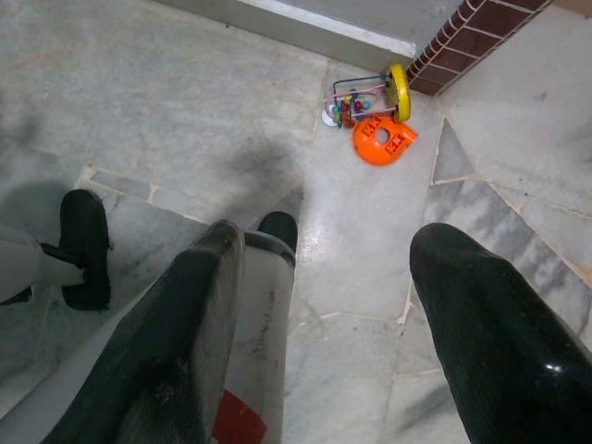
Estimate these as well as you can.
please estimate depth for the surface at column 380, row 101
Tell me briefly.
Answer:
62.1 centimetres, roughly.
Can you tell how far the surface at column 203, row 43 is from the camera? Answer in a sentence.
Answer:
The camera is 61.3 centimetres from the surface at column 203, row 43.
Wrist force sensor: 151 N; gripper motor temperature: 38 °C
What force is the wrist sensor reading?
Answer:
The wrist force sensor is reading 151 N.
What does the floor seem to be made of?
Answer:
The floor seems to be made of pieces of marble or similar stone.
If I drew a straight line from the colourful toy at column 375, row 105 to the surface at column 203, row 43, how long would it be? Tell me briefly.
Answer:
About 30.2 centimetres apart.
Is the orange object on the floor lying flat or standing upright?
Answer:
The orange object is lying flat on the floor.
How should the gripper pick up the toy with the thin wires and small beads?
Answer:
It should grip the toy gently by its solid yellow end, so the thin wires don't bend.
